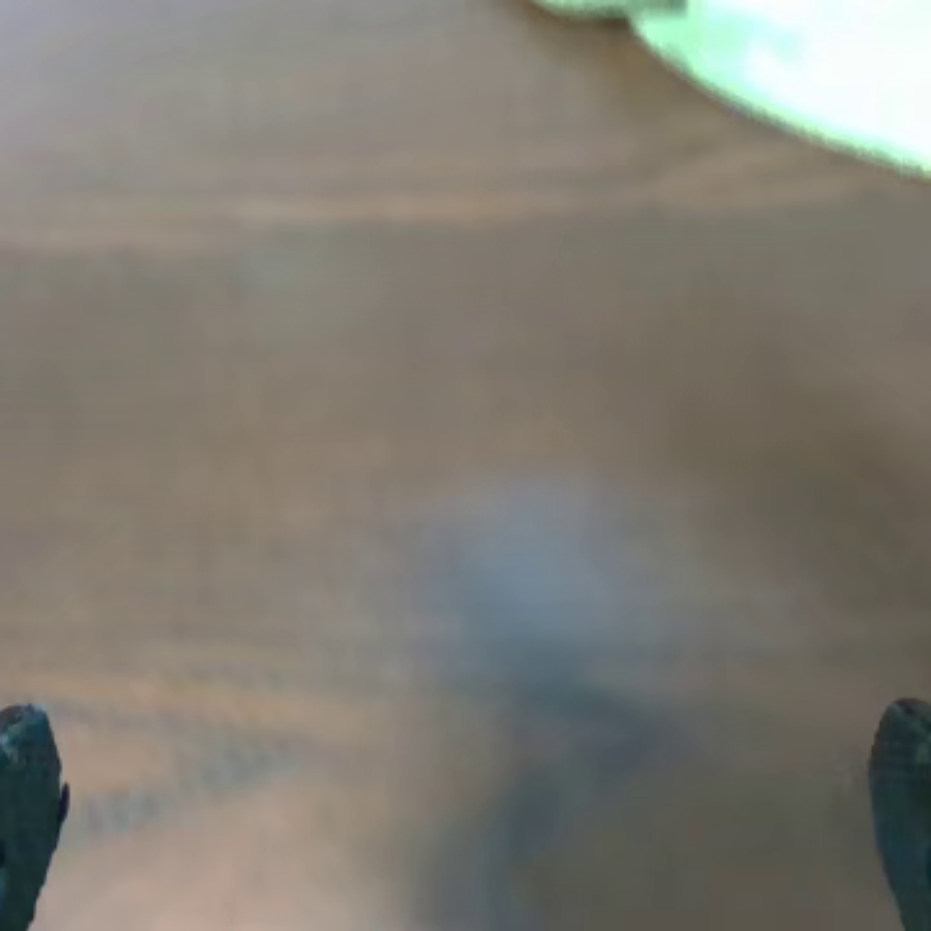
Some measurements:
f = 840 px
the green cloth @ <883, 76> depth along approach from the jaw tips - 0.25 meters
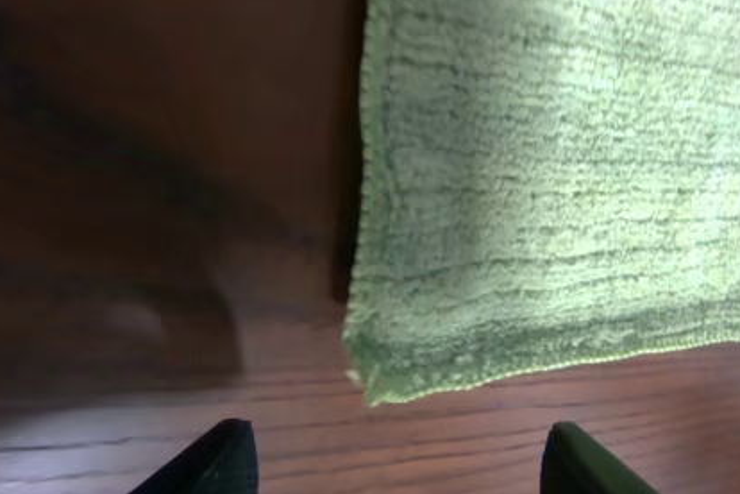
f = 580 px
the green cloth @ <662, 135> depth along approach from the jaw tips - 0.07 meters
